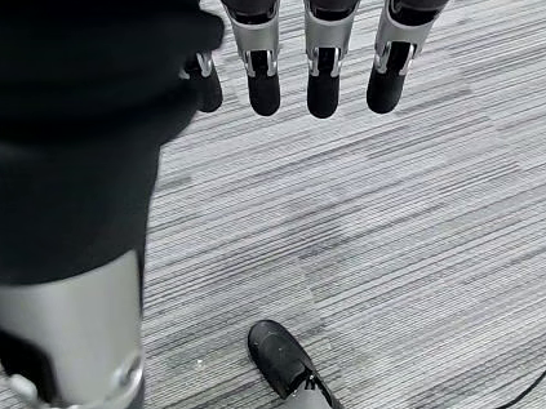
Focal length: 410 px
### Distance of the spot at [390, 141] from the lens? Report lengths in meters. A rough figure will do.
That's 0.74 meters.

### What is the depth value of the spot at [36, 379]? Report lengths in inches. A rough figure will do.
3 inches from the camera.

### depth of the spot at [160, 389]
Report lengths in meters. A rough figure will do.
The camera is 0.60 meters from the spot at [160, 389].

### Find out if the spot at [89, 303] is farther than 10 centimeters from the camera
no

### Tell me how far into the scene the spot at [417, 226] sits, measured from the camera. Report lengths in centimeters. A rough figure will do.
The spot at [417, 226] sits about 68 centimeters away.

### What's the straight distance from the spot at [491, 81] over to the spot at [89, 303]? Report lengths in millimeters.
The distance is about 897 millimeters.

